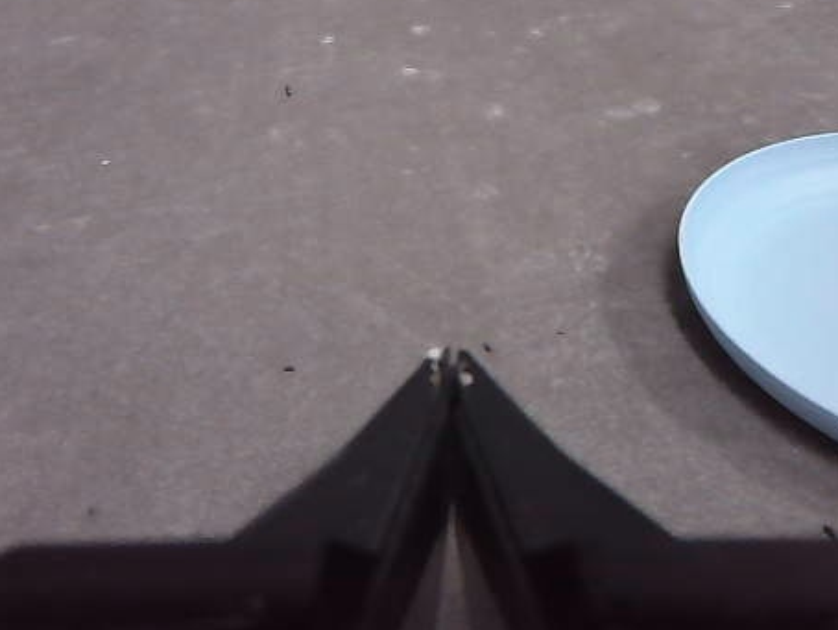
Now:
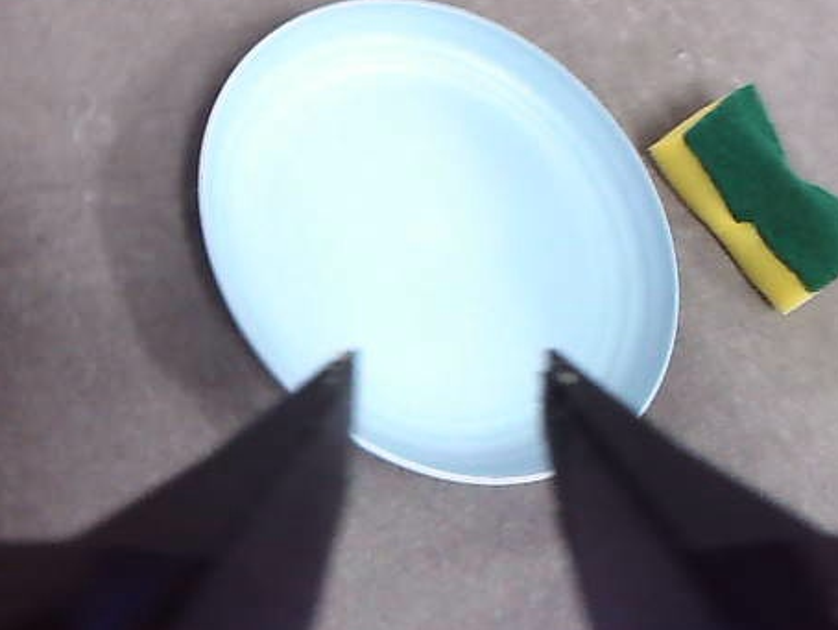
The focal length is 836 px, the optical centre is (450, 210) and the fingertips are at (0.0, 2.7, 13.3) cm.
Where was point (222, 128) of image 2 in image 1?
[695, 235]
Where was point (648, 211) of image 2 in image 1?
out of view
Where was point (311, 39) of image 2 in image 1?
[765, 172]
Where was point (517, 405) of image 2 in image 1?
out of view
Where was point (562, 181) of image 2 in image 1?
out of view
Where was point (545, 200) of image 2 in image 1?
out of view
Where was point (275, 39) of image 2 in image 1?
[732, 170]
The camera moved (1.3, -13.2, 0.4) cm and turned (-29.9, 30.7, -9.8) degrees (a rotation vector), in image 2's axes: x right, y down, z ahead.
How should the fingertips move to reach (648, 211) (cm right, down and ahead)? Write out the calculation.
Same point in image 1: out of view, so can't triangulate
Depth: about 36.8 cm
Right of the camera = (x - centre x) * depth / focal length = (648 - 450) * 36.8 / 836 = 8.7 cm
Down from the camera = (y - centre y) * depth / focal length = (211 - 210) * 36.8 / 836 = 0.0 cm
Offset = (right, down, depth) - fingertips = (8.7, 0.0, 36.8) - (0.0, 2.7, 13.3) = (8.7, -2.7, 23.5) cm
Between the fingers? no
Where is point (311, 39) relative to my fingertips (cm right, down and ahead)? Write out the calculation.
Same point in image 1: (765, 172)
Lens distortion: small
Corrected for the turn = (765, 172) rotated by (29.9, -30.7, 9.8) degrees = (350, -290)
Shift in y = -290 - 39 = -329 px
Pixels from centre = -290 - 210 = -500 px
Depth = (focal length * move down - pixels from centre * move ahead) / shift = (836 * (-13.2) - (-500) * 0.4) / (-329) = (-11035.2 - (-200)) / (-329) = -10835.2 / (-329) = 32.9 cm
Right of the camera = (x - centre x) * depth / focal length = (311 - 450) * 32.9 / 836 = -5.5 cm
Down from the camera = (y - centre y) * depth / focal length = (39 - 210) * 32.9 / 836 = -6.7 cm
Offset = (right, down, depth) - fingertips = (-5.5, -6.7, 32.9) - (0.0, 2.7, 13.3) = (-5.5, -9.4, 19.6) cm
Between the fingers? no
